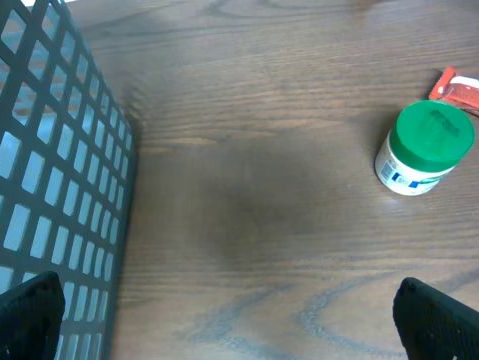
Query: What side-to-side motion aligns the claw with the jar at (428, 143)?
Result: Right by 6.8 inches.
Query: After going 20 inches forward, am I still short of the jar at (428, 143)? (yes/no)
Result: No.
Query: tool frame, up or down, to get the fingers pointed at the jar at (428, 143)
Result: Down.
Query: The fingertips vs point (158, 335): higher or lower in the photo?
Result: Higher.
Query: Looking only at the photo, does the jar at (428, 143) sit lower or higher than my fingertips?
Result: Higher.
